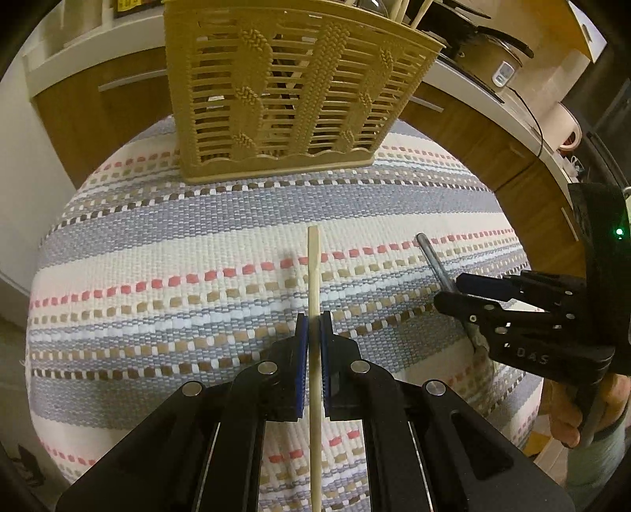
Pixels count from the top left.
Operator: How much larger is the depth of the white counter seen at (473, 91) than that of the tan slotted utensil basket seen at (284, 91)?
Robot: 19.6 cm
Operator: Report the depth value at the pale wooden chopstick seen at (314, 276).
Robot: 13.5 cm
Operator: depth check: the striped woven mat seen at (197, 252) beyond the spoon handle seen at (432, 256)? True or false?
Robot: false
